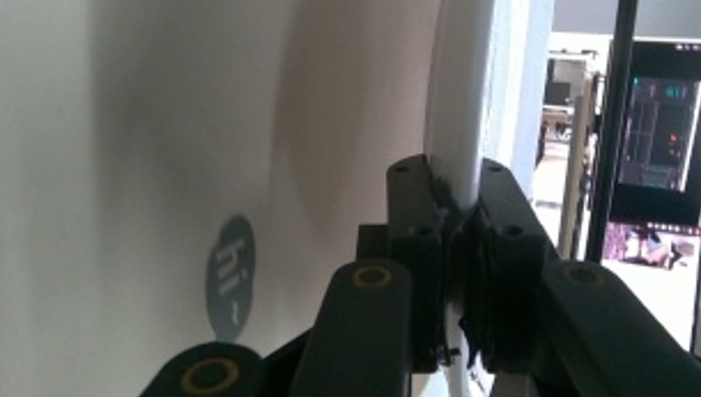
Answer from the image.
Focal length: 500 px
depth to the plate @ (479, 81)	0.086 meters
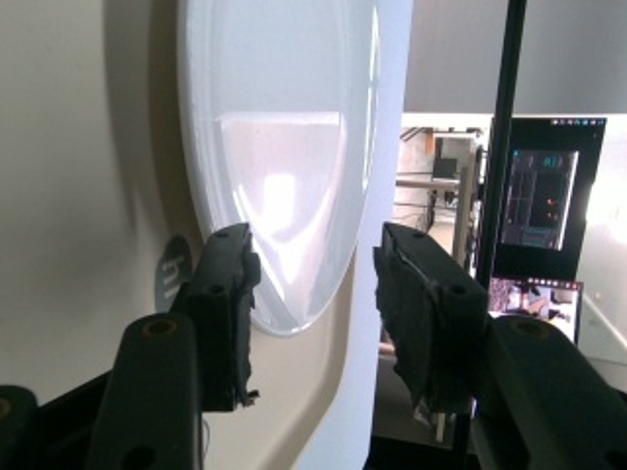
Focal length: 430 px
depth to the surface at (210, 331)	0.074 meters
